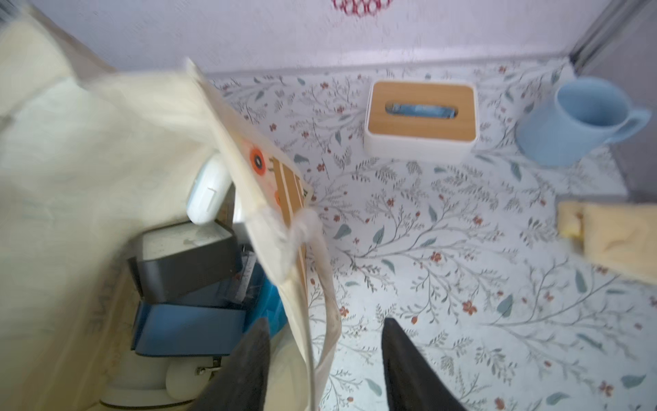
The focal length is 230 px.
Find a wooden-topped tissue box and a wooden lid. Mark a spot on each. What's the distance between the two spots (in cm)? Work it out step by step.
Wooden-topped tissue box: at (421, 123), depth ≈ 38.2 cm
Wooden lid: at (457, 129), depth ≈ 36.9 cm
Gap in the image plane ≈ 5.5 cm
Depth gap = 38.2 - 36.9 = 1.3 cm
Straight-line distance = √(gap in the image plane² + depth gap²) = √(5.5² + 1.3²) = 5.7 cm
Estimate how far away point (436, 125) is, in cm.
37.6
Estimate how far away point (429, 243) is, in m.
0.369
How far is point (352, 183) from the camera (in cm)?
42.2
